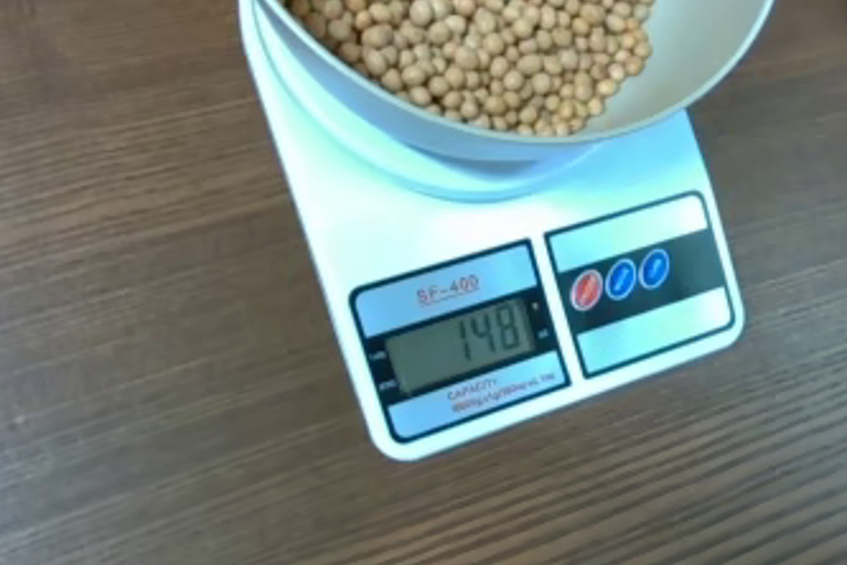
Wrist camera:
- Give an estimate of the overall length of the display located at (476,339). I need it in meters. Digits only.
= 0.050
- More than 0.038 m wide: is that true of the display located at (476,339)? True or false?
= False
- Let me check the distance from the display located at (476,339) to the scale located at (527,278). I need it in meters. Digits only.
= 0.029
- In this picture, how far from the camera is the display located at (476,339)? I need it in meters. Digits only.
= 0.292
